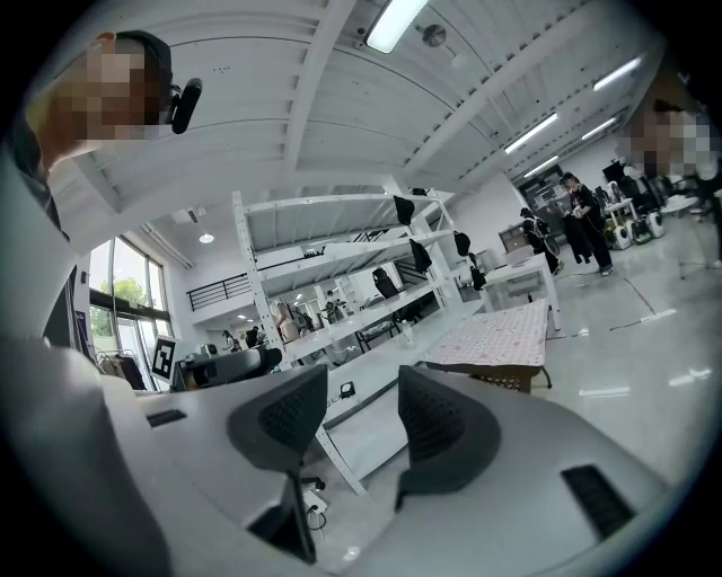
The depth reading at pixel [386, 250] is 4.5 ft.
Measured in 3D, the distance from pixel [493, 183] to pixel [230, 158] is 18.5 ft.
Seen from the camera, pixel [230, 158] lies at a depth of 3.9 ft.
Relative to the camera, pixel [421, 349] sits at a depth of 3.6 ft.
